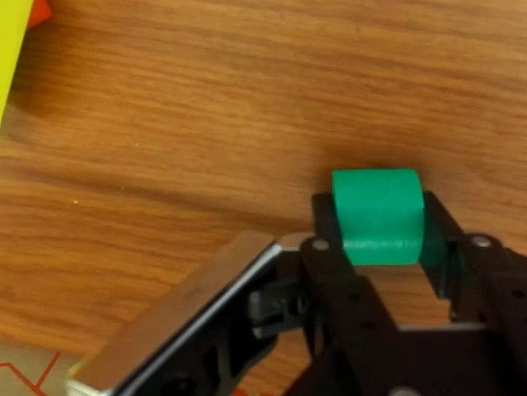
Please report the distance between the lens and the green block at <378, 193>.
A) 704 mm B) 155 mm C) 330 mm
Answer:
B)
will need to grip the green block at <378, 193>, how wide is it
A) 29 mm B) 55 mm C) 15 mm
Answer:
A)
